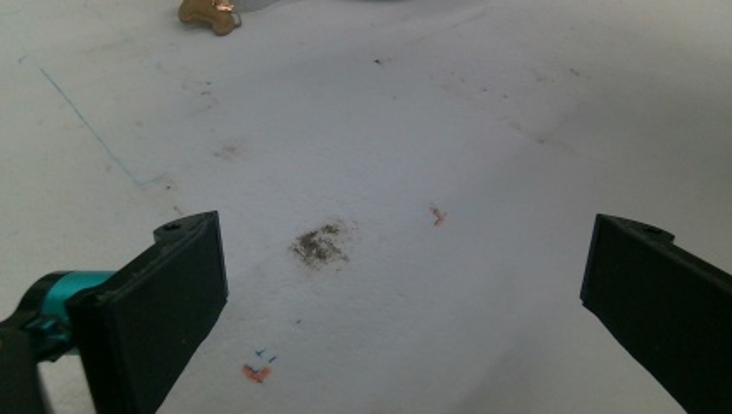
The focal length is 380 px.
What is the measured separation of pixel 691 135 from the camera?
239mm

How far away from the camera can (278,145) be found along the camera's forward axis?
0.648 feet

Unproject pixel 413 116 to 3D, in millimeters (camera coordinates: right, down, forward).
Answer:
(28, -55, 226)

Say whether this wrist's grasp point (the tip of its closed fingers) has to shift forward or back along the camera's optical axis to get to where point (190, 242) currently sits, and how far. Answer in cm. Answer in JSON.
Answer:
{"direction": "back", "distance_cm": 3.5}

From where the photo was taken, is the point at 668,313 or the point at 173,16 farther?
the point at 173,16

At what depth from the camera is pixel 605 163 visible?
0.212 meters

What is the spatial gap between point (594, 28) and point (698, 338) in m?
0.367

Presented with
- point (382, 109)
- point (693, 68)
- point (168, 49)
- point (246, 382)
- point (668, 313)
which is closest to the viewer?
point (668, 313)

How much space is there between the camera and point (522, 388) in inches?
5.04

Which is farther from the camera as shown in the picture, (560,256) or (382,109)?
(382,109)

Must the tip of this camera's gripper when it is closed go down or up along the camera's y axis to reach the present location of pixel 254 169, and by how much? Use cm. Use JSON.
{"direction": "up", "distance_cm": 2.6}

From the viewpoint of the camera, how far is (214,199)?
0.560 feet

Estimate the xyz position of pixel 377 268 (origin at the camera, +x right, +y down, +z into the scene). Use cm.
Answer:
(0.4, 2.5, 15.4)

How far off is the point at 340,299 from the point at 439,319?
3.8 centimetres

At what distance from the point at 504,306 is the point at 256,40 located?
24.1 cm

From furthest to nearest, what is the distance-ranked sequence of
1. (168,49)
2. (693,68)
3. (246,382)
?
1. (693,68)
2. (168,49)
3. (246,382)

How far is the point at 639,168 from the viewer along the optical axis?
213 mm

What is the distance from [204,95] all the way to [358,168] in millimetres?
106

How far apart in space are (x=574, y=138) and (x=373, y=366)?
0.183 meters

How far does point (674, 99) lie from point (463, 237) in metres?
0.224

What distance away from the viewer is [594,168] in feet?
0.686

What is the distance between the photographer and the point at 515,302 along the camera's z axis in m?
0.150

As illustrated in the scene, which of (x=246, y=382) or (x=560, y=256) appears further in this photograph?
(x=560, y=256)

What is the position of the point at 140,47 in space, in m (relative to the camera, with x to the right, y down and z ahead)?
(-0.151, -0.107, 0.249)

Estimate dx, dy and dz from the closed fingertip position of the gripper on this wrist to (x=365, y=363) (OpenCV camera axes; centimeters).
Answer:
(-1.0, 4.7, 1.6)

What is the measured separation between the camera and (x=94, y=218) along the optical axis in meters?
0.158

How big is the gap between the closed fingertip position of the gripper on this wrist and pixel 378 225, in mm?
56
